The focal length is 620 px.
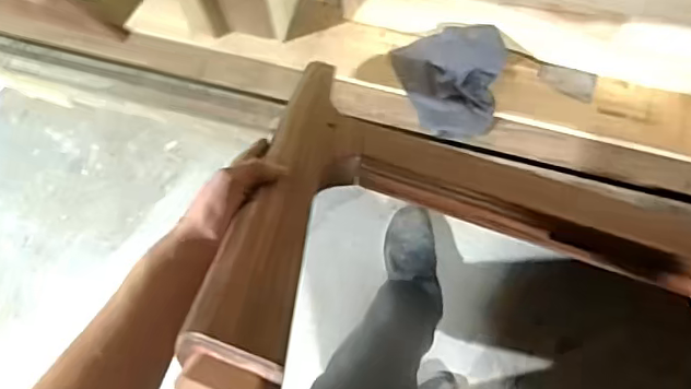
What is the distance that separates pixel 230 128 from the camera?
0.927 m

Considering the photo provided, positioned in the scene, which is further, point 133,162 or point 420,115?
point 133,162

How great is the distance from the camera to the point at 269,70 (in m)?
0.925

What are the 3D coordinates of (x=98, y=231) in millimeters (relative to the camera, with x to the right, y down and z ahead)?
(-553, 82, 1402)

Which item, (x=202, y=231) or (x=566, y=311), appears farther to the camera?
(x=566, y=311)

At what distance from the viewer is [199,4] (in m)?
0.870

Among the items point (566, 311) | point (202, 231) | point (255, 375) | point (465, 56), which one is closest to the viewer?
point (255, 375)

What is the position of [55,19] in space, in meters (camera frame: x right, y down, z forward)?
(-0.441, -0.266, 0.949)

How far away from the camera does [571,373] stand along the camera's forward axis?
1302 mm

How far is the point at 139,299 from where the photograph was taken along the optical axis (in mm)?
458

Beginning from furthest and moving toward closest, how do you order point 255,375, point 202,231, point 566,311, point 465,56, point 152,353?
point 566,311 → point 465,56 → point 202,231 → point 152,353 → point 255,375

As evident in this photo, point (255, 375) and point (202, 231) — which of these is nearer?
point (255, 375)

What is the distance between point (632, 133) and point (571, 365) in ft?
1.948

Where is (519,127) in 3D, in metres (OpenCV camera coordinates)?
(0.255, -0.098, 0.913)

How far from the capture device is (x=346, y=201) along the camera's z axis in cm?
134.3

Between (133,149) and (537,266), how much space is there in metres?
0.902

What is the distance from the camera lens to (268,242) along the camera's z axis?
1.527 feet

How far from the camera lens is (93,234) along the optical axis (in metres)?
1.406

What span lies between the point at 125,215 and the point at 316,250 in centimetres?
43.7

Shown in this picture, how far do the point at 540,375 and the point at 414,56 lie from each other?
0.765 metres

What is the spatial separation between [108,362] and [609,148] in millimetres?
746

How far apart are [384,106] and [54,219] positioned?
0.877m

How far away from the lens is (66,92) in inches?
39.28
